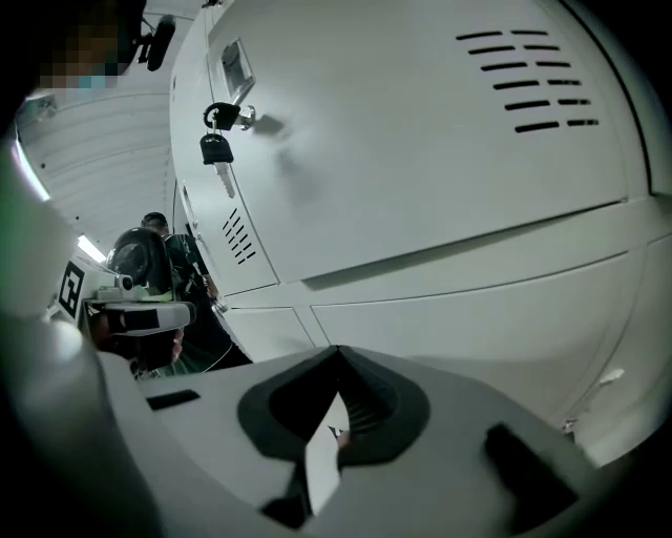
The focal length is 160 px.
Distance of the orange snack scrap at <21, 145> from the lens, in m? Orange snack scrap not visible.
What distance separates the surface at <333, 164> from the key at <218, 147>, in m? 0.081 metres.
